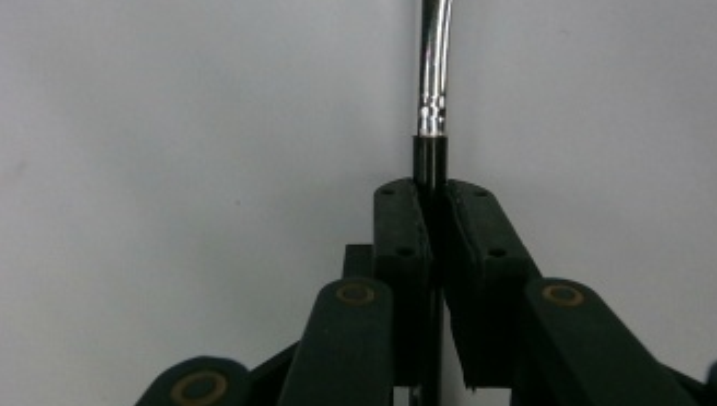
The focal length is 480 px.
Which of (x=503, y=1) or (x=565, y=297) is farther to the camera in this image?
(x=503, y=1)

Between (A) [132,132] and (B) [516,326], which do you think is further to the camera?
(A) [132,132]

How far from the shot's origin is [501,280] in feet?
0.229

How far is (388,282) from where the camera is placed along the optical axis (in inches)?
2.90

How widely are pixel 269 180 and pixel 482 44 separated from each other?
5.9cm

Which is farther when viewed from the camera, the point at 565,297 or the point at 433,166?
the point at 433,166

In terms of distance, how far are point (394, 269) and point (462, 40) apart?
62mm

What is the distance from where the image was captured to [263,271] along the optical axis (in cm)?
11.6

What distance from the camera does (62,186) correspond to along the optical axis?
117 millimetres

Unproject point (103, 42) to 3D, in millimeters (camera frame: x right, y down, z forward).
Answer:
(-59, -37, 112)

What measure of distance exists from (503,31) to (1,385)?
5.86 inches

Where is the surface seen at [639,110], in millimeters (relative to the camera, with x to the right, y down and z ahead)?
(66, -22, 107)

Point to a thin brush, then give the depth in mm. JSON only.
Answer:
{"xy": [431, 60], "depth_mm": 97}

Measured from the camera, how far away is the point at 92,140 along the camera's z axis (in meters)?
0.115

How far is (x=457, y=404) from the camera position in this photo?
105 mm

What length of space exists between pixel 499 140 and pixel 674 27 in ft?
0.158

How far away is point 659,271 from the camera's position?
0.363 ft

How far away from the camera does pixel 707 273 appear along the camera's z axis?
11.0cm
